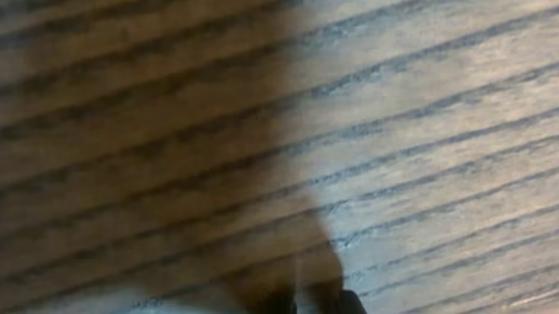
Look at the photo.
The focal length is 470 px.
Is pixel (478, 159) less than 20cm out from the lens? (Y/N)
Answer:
Y.
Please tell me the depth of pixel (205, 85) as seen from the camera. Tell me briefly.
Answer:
Somewhere near 7.8cm.
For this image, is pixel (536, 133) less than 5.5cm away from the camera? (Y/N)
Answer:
N.
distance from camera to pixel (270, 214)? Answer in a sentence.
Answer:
It's 8.9cm away.
